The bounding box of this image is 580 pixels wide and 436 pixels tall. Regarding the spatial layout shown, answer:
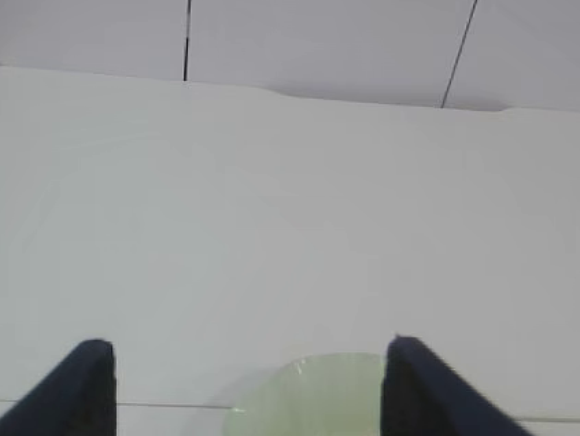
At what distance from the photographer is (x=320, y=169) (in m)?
0.823

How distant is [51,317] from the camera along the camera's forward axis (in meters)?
0.557

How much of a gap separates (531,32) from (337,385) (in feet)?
2.270

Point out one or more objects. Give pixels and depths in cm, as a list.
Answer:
- plate (270, 429): 46.9 cm

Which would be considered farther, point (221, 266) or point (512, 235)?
point (512, 235)

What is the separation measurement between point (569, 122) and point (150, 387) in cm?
79.1

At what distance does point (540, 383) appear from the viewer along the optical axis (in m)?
0.591

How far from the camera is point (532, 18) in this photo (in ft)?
3.198

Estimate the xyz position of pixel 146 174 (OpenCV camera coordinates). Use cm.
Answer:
(-16.3, -4.9, 75.3)

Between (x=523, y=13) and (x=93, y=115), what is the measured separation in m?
0.605

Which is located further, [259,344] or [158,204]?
[158,204]

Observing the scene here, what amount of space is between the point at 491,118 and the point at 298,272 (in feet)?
1.634

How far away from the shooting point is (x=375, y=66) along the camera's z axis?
0.990 m

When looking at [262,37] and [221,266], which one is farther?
[262,37]

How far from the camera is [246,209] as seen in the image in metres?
0.729

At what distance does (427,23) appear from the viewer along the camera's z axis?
960 millimetres

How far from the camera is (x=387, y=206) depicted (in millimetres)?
778

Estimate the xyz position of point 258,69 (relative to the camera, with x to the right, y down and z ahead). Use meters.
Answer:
(-0.046, -0.214, 0.967)
